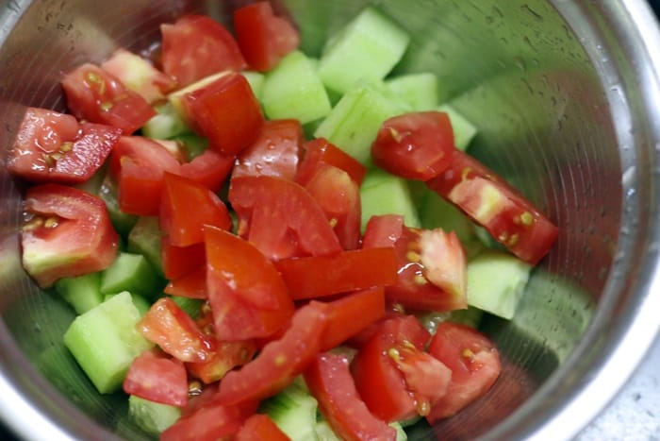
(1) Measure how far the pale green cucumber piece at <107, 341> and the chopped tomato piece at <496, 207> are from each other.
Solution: ~0.110 m
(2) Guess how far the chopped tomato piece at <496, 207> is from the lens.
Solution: ~0.318 m
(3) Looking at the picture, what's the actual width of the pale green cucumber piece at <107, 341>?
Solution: ~0.022 m
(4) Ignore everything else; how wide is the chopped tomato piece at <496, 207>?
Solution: ~0.013 m
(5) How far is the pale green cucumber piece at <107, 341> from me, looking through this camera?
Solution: ~0.298 m
